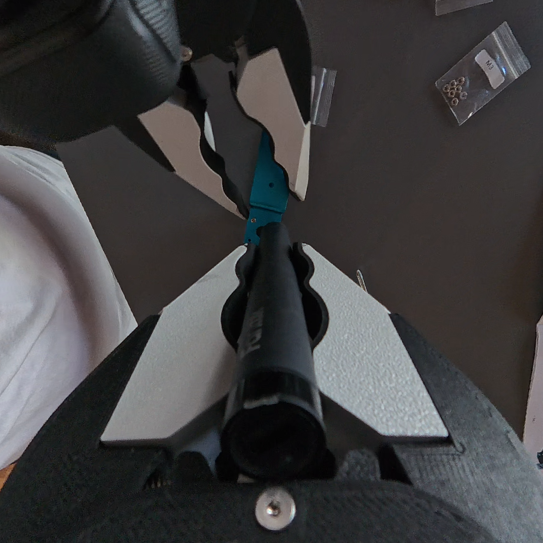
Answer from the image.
Tell me the distance from the viewpoint to the black screwdriver near (272,344).
6.6 cm, roughly.
Is pixel (244,51) more distant from the camera than 10 cm? (yes/no)
yes
Along the viewing direction, how far away is pixel (224,263)?
I'd estimate 12.0 cm.
